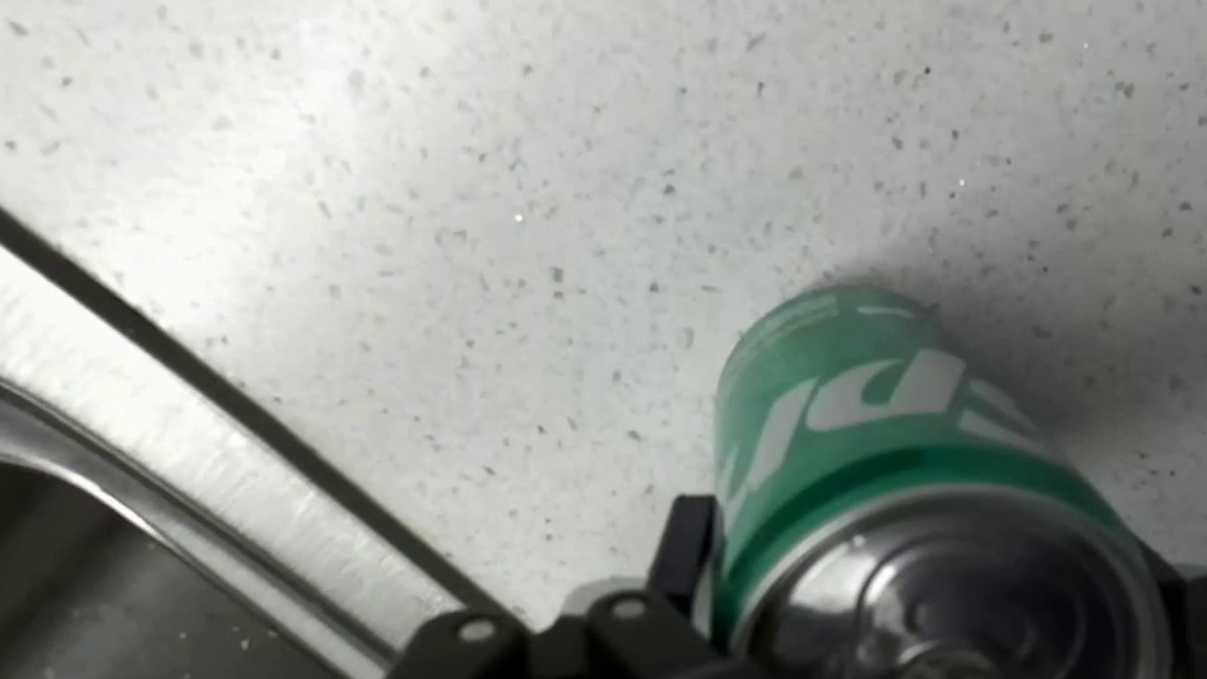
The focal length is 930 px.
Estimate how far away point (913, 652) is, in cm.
12.5
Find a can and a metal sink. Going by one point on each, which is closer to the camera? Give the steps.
Can: pixel (945, 512), depth ≈ 12.1 cm
Metal sink: pixel (21, 322), depth ≈ 21.4 cm
Comparison: 12.1 < 21.4
Answer: can
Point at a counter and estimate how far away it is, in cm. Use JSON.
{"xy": [492, 246], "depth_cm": 20.7}
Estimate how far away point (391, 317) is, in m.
0.214
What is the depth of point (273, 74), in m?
0.195
